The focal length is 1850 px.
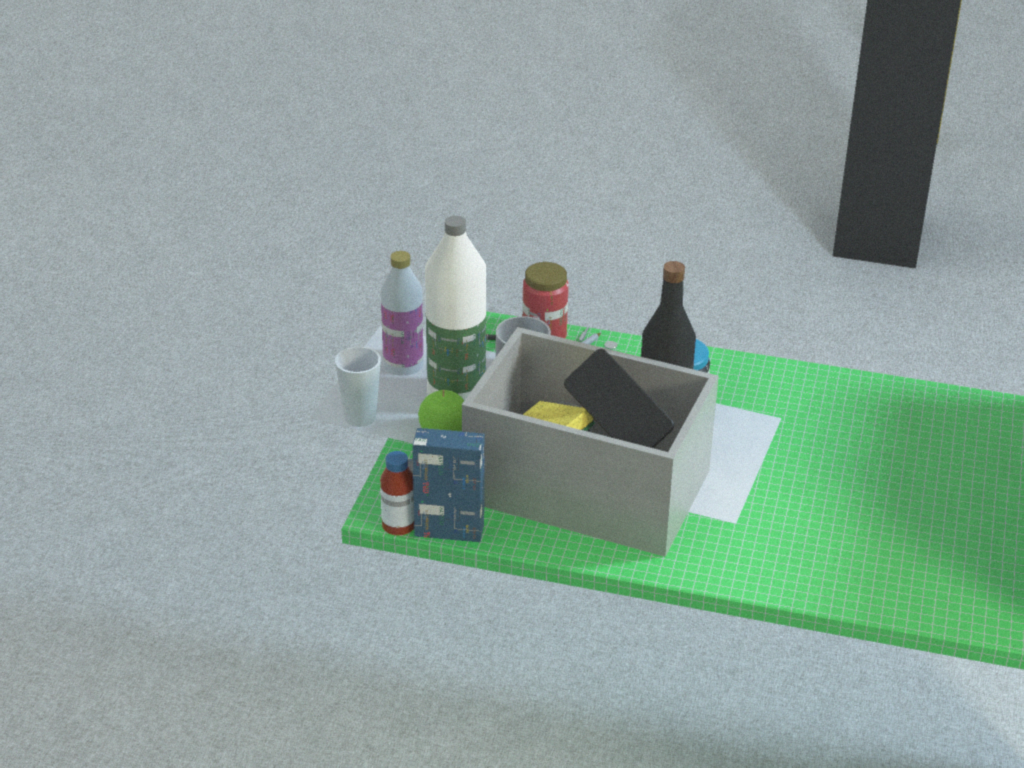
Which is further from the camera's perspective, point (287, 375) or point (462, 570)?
point (287, 375)

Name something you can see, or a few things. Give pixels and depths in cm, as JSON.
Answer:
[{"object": "box", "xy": [448, 484], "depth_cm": 247.9}, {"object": "jar", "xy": [547, 295], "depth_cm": 284.2}]

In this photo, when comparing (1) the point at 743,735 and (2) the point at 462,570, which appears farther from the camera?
(2) the point at 462,570

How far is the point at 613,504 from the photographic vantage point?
2.497m

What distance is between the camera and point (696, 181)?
4.952m

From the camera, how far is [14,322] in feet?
14.376

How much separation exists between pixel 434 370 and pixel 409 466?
0.179 metres

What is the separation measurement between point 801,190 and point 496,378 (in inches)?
99.20

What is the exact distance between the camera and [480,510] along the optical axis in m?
2.499

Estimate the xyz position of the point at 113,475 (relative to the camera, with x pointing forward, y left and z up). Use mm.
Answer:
(3928, 845, -194)

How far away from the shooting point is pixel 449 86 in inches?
211.61

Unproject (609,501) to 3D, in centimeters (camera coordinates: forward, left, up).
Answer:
(249.7, -13.1, -15.8)

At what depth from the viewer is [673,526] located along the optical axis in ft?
8.257

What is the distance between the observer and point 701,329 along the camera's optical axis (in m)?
4.393

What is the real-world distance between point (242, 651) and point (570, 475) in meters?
1.233

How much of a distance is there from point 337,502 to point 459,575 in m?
0.341

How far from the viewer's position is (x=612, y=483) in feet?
8.127

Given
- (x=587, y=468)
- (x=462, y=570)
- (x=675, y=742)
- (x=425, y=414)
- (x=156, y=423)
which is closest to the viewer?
(x=587, y=468)
